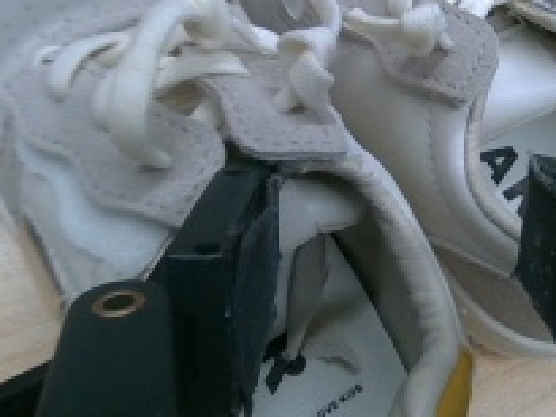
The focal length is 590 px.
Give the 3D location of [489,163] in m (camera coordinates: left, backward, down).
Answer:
(-0.056, -0.149, -0.012)

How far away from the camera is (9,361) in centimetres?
14.9

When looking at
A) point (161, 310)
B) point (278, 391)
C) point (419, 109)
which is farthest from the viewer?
point (278, 391)

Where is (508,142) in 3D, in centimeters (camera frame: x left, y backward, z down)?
(-6.1, -14.9, -1.7)

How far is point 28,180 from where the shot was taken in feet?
0.39

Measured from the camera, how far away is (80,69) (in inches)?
4.74

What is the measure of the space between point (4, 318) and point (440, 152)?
0.366ft

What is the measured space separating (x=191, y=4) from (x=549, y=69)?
0.09 m

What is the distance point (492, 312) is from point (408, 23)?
0.212ft

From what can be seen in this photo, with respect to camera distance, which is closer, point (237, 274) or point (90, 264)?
point (237, 274)

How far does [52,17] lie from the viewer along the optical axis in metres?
0.13

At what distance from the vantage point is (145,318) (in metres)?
0.07

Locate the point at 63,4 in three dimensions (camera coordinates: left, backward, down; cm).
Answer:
(4.8, -13.6, -4.6)

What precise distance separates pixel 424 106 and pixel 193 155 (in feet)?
0.16

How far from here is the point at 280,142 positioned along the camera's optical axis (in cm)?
8.9

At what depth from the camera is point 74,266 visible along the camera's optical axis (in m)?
0.09

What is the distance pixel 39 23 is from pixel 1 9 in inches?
0.41

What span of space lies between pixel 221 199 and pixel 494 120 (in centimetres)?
7.1

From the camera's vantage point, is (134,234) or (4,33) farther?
(4,33)

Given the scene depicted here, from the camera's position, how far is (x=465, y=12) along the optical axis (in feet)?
0.37

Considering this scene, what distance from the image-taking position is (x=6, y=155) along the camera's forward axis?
4.87 inches

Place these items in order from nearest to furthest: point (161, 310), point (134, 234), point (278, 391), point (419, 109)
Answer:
point (161, 310) → point (134, 234) → point (419, 109) → point (278, 391)

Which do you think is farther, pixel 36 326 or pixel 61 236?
pixel 36 326
